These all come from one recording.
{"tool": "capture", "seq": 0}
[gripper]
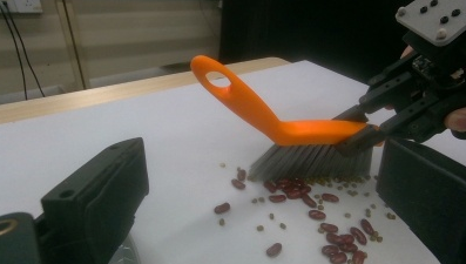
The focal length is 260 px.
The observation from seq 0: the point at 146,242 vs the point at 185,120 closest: the point at 146,242
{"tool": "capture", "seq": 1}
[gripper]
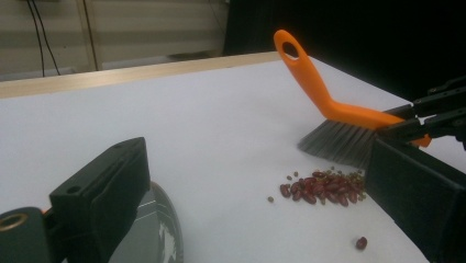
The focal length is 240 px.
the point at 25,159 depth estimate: 23.5 centimeters
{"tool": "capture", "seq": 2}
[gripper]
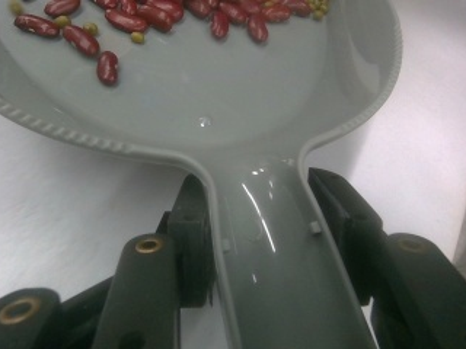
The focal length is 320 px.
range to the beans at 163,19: 12.8 centimeters
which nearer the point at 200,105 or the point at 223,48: the point at 200,105
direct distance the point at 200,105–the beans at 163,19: 4.3 centimeters
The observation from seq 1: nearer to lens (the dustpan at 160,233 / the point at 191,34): the dustpan at 160,233
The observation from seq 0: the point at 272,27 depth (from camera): 140.2 centimeters
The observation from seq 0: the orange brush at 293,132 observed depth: 23.2 centimeters
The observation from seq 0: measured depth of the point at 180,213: 23.4 centimeters
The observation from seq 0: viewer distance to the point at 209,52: 175.6 centimeters
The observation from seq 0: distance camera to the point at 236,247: 21.2 centimeters
